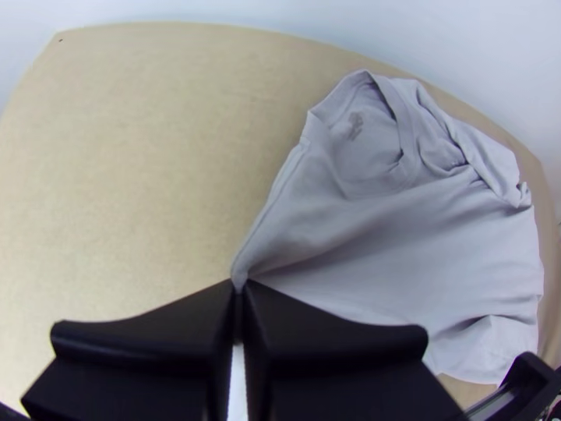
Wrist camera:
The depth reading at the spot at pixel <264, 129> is 25 centimetres.
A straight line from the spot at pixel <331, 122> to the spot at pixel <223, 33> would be 18 centimetres long.
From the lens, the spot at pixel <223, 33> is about 29 centimetres away.
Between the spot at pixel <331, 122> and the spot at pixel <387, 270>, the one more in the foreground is the spot at pixel <387, 270>.
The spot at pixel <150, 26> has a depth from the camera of 27 centimetres.
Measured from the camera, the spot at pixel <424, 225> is 26 centimetres away.
